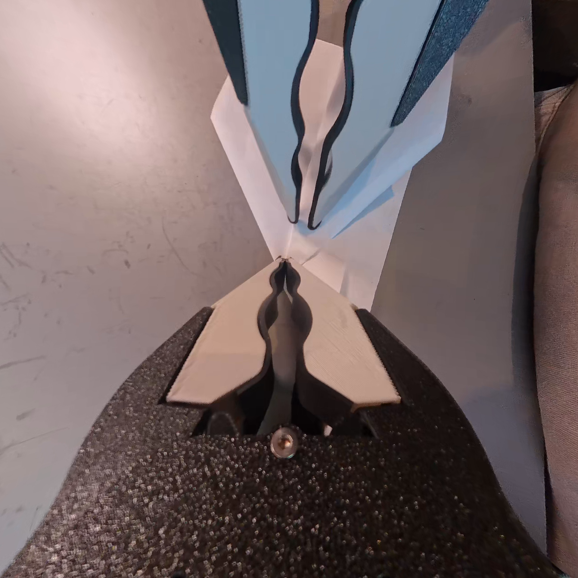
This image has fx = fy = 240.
1. For this image, determine the depth of the surface at x=222, y=408. I need it in centimeters. Digits only.
6.3
2. Check whether the distance from the camera to the scratched grey table at x=94, y=219 exceeds 6.1 cm. Yes or no?
Yes
3. Depth estimate for the surface at x=531, y=30, please. I need it in centimeters. Digits only.
18.7
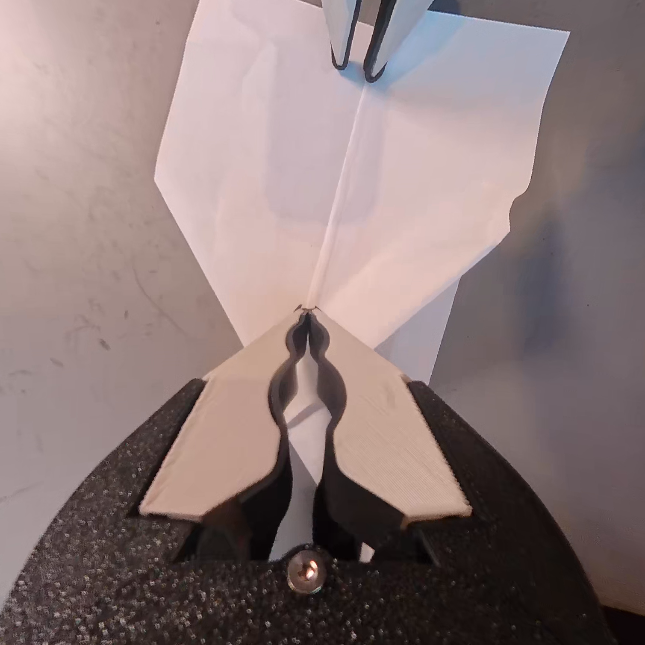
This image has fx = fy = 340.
4. For this image, determine the depth of the surface at x=541, y=154. I need it in centimeters. Digits only.
16.5
5. Check whether the distance from the camera to the white folded paper at x=280, y=174 exceeds 30 cm. Yes or no?
No
6. Depth estimate for the grey table at x=36, y=166, please. I need it in centimeters. Digits only.
14.7
